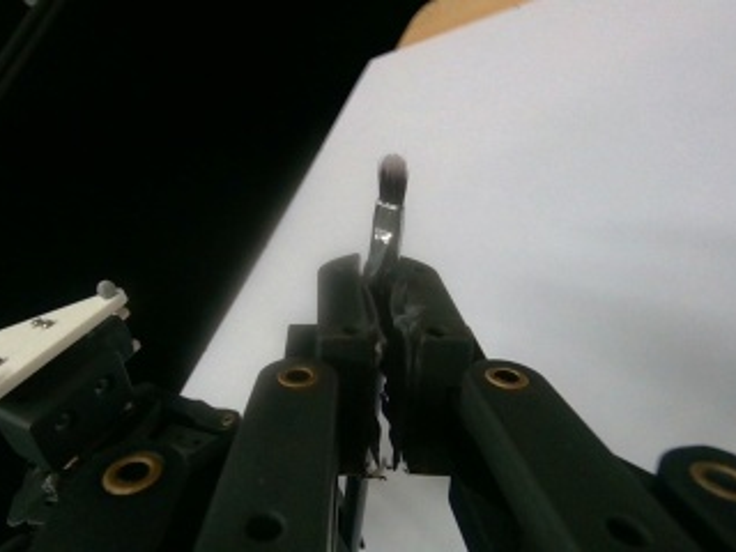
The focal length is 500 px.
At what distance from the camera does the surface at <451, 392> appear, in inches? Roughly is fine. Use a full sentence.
From the lens, the surface at <451, 392> is about 3 inches away.

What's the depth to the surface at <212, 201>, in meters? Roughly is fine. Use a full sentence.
The camera sees the surface at <212, 201> at a depth of 1.05 meters.

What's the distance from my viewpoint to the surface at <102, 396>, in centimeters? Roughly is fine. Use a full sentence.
Relative to the camera, the surface at <102, 396> sits at a depth of 19 centimeters.

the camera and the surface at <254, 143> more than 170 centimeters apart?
no

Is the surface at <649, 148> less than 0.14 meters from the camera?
no

